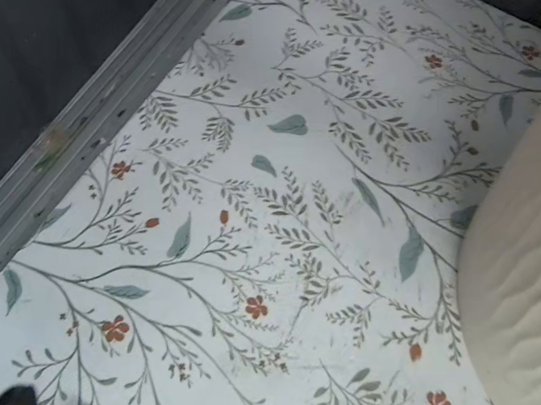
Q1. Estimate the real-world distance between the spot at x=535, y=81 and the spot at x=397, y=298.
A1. 227 mm

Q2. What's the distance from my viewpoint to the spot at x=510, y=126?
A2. 437 mm

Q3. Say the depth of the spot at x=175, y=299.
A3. 379 mm

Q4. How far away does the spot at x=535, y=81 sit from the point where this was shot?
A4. 454 mm

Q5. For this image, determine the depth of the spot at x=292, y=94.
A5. 441 mm

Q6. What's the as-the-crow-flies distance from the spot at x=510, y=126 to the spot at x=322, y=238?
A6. 186 mm

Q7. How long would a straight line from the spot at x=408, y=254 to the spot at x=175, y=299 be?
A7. 164 mm

